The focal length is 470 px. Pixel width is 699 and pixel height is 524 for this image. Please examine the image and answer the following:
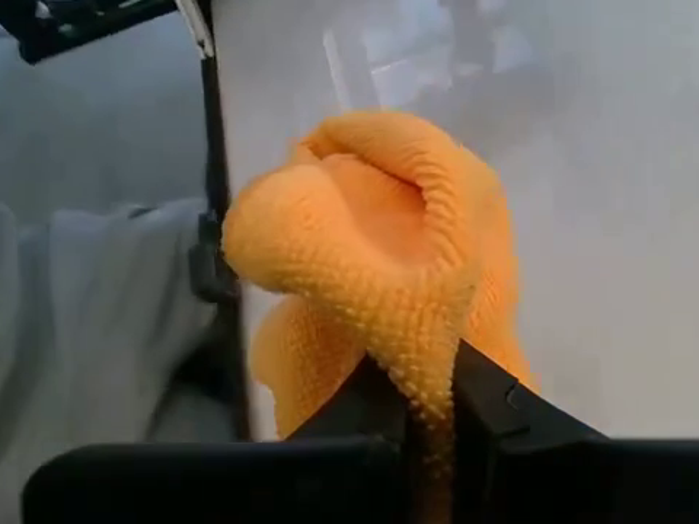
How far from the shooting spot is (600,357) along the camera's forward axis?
36.6cm

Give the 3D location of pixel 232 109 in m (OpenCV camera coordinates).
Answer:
(-0.137, -0.178, 0.561)

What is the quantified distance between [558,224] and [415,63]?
241 mm

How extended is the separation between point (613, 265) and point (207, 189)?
41.8 centimetres

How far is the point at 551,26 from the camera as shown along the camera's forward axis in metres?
0.488

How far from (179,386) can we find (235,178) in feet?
0.758

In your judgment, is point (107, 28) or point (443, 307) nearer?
point (443, 307)

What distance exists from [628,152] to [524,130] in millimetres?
95

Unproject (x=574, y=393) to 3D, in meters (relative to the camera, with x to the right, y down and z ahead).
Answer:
(0.178, 0.104, 0.362)

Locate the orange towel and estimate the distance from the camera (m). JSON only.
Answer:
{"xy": [428, 370], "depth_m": 0.081}

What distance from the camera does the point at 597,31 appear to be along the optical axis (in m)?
0.472

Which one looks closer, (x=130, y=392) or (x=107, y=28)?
(x=130, y=392)

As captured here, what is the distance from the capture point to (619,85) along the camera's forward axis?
1.457ft

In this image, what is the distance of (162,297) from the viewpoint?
0.512m

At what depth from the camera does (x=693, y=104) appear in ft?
1.372

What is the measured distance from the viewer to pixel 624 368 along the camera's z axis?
35.9 centimetres

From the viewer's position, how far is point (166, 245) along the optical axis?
1.721ft

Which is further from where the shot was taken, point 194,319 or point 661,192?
point 194,319
